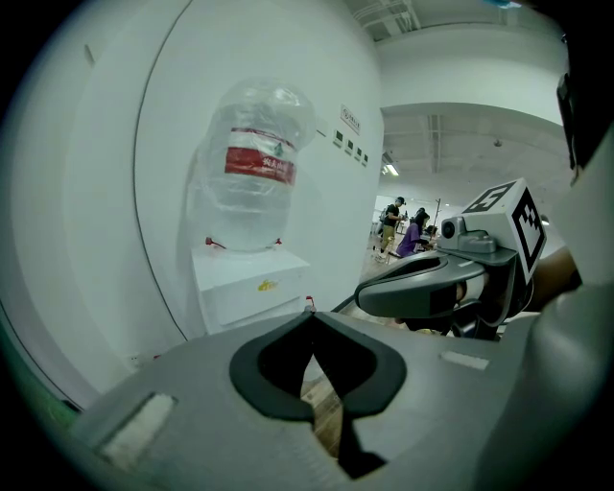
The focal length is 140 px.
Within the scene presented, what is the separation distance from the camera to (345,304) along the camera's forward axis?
1.569 metres

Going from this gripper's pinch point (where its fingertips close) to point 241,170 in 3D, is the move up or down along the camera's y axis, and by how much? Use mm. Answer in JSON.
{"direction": "up", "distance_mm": 205}

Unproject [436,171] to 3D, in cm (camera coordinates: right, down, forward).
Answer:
(449.1, -256.0, 383.2)

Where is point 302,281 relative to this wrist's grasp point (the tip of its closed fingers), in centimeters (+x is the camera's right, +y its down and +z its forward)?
(-2.7, 6.1, 31.2)

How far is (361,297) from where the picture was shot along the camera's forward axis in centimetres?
10.9

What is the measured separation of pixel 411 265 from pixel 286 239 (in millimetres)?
617

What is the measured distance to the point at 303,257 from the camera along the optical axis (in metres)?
0.828

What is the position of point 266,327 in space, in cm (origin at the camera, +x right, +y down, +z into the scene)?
(-2.6, 5.1, 7.9)

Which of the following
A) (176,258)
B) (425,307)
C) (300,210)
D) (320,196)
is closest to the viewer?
(425,307)

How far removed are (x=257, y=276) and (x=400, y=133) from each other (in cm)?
491.3

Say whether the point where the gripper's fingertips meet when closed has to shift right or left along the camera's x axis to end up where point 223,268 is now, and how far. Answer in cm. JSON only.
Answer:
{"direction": "left", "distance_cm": 20.5}

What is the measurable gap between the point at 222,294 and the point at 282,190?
0.271 m

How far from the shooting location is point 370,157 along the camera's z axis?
115.7 centimetres

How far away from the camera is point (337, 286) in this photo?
1.266 m

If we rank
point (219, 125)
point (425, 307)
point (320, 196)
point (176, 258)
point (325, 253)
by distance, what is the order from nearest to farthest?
point (425, 307)
point (219, 125)
point (176, 258)
point (320, 196)
point (325, 253)

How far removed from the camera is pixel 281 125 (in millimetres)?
272

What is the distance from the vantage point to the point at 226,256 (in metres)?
0.346

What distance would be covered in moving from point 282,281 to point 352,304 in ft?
5.021

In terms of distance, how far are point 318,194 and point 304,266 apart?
514mm

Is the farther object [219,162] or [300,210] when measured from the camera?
[300,210]

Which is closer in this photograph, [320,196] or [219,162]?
[219,162]

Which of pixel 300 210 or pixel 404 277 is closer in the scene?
pixel 404 277

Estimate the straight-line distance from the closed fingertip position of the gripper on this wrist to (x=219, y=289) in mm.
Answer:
238

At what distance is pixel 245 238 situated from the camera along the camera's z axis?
0.343 metres

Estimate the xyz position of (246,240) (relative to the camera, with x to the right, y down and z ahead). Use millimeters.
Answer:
(-159, -8, 347)

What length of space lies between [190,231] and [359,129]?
4.198 feet

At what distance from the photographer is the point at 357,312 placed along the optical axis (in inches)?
58.79
